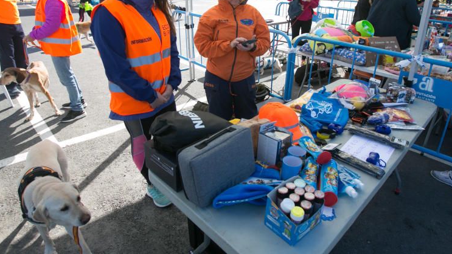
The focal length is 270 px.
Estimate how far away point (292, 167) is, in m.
1.550
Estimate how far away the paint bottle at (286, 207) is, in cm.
120.7
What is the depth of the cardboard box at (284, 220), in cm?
122.9
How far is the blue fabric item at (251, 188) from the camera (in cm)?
139.0
